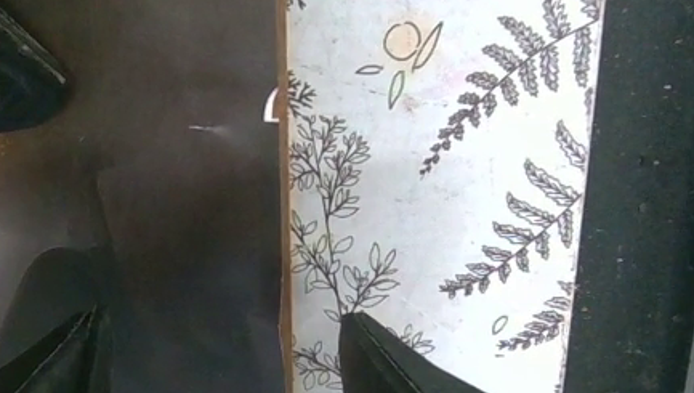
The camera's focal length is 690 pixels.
Q1. what is distance between the spot at pixel (53, 85) and the spot at pixel (433, 220)
[cm]
A1. around 9cm

Q2. Relative to the camera, is the spot at pixel (516, 291) farther off than the spot at pixel (53, 85)? True or false?
A2. true

Q3. Is the spot at pixel (531, 24) farther from the camera than the spot at pixel (595, 297), or is it the other way around?
A3. the spot at pixel (595, 297)

